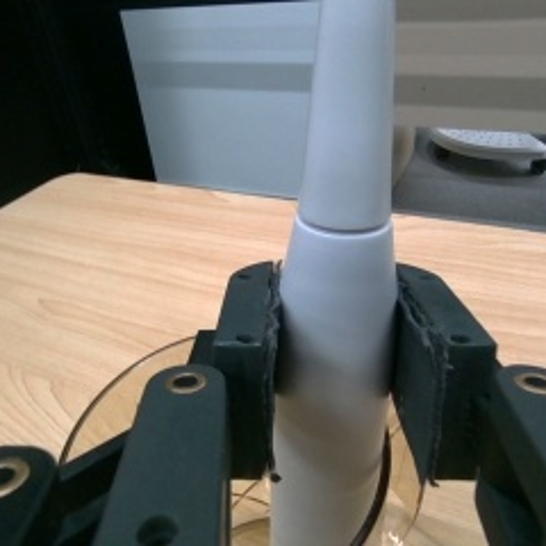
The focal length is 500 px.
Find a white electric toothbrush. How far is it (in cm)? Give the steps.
Position in the image: (337, 287)
Opposite edges: (283, 270), (395, 275)
Size in pixels = sqrt((395 - 283)^2 + (275 - 270)^2) = 112 px
Physical size: about 2.0 cm
Depth = focal length * physical size / size in pixels = 500 * 2.0 / 112 = 8.9 cm
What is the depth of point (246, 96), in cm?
138.0
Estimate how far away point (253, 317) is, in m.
0.084
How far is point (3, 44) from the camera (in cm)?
122.6
